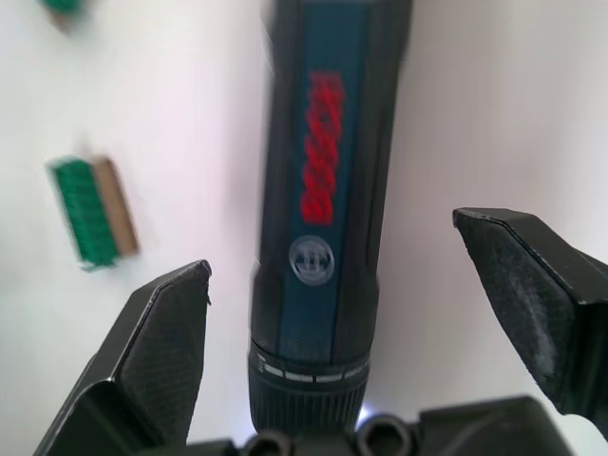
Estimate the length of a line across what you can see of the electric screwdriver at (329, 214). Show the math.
True size ~ 3.0 cm
Edges: (263, 207), (381, 220)
Size in pixels = sqrt((381 - 263)**2 + (220 - 207)**2) = 119 px
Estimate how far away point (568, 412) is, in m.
0.066
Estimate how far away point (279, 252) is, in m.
0.096
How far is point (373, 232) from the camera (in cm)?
9.5
